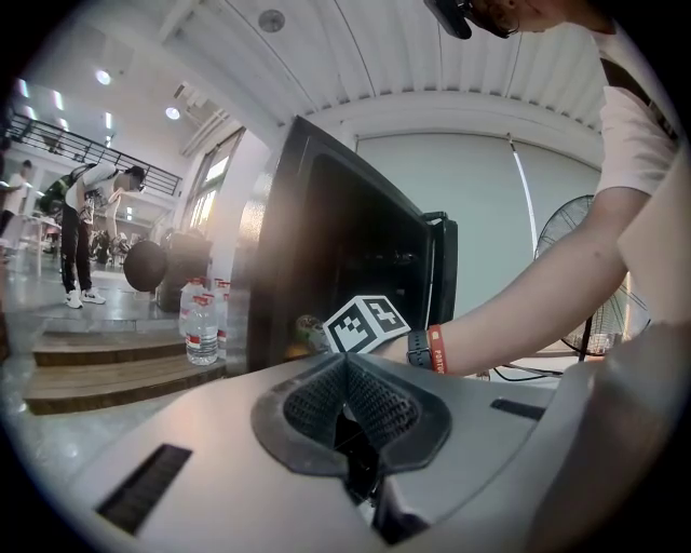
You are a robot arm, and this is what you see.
Depth of the spot at pixel (343, 126) from the viewer? Measure in m. A rough figure will do. Digits only.
=> 1.6
What is the depth separation between the spot at pixel (425, 151) and the spot at pixel (241, 190), the farther of the two? Measure in m. A rough figure will do. Digits only.
=> 0.8
From where this photo was taken, how far away is the spot at pixel (309, 296)? Measure in m. A rough figure will do. Digits only.
=> 0.5
how much further is the spot at pixel (407, 190) than the spot at pixel (320, 338) from the cam
Measure in m. A rough figure will do. Digits only.
=> 1.1
how far apart the spot at pixel (313, 126) and the spot at pixel (309, 296)
Measure in m. A rough figure will do. Digits only.
=> 0.4
